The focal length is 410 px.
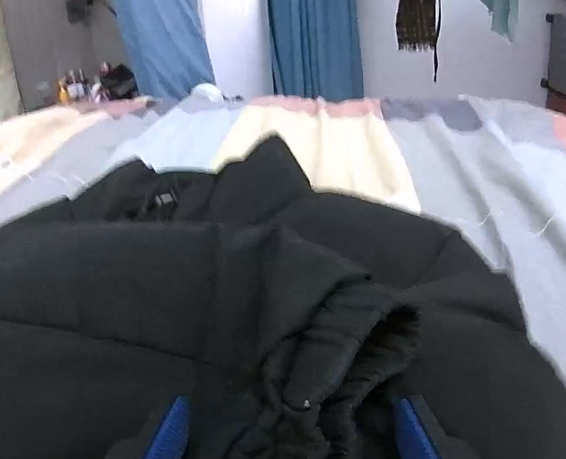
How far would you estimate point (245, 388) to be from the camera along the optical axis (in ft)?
0.371

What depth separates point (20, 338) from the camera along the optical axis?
4.48 inches

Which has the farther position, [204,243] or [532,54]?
[532,54]

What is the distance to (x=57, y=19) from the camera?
1.021m

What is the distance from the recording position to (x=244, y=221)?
0.917 feet

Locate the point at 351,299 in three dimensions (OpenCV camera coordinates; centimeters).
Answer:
(2.1, 2.1, 12.1)

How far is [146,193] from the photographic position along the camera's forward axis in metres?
0.329

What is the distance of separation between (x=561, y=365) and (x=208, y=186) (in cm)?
29.3

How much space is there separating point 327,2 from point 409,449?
1.920 m

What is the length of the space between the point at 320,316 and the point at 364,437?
38 mm

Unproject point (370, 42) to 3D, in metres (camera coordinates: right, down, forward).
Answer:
(0.415, -0.924, 1.791)

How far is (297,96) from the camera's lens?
1.890 meters

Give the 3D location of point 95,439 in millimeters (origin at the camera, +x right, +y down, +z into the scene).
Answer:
(-55, 58, 96)

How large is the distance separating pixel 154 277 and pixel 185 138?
1.461 ft

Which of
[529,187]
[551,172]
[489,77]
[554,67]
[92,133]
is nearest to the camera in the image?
[529,187]

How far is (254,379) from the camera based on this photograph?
11.5cm

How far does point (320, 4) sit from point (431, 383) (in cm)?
187.9

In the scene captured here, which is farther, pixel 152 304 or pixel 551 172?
pixel 551 172

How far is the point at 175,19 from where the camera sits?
0.938 metres

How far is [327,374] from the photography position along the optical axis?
4.10 inches

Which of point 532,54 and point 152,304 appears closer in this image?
point 152,304

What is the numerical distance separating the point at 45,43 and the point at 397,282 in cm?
127.2

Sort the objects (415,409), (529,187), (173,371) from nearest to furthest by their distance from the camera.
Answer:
(415,409) → (173,371) → (529,187)
